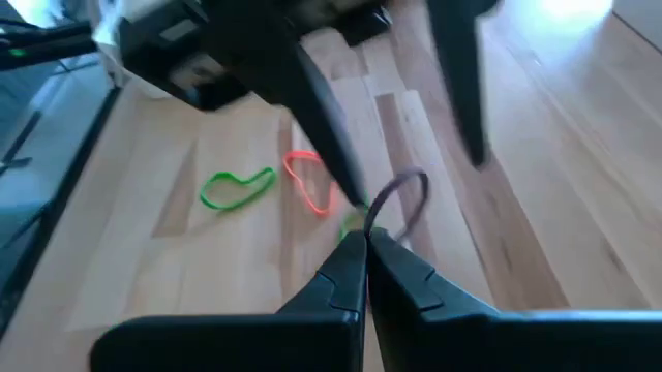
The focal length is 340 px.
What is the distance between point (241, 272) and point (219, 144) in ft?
0.49

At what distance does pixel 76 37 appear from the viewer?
19.92 inches

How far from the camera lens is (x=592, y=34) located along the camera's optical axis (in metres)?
0.36

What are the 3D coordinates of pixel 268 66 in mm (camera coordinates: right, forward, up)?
(-24, 116, 42)

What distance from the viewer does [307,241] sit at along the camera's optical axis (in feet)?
0.86

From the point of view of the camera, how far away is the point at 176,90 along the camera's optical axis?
0.490 feet

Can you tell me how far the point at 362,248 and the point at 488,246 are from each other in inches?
7.17

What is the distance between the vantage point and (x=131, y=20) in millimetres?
127

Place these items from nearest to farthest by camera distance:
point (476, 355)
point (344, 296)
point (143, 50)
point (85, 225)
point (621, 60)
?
point (476, 355)
point (344, 296)
point (143, 50)
point (85, 225)
point (621, 60)

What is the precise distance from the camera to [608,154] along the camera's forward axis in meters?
0.27

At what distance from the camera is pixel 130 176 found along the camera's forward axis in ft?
1.10

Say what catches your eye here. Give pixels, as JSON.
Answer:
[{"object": "dark band", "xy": [398, 196]}]

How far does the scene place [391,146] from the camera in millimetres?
306

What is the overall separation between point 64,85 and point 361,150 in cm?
239.8

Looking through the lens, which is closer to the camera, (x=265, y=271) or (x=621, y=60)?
(x=265, y=271)

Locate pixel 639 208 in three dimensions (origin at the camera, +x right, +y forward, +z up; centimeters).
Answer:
(21.5, 23.5, -1.5)

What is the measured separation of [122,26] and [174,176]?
0.22 m

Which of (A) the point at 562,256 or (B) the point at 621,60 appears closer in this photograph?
(A) the point at 562,256
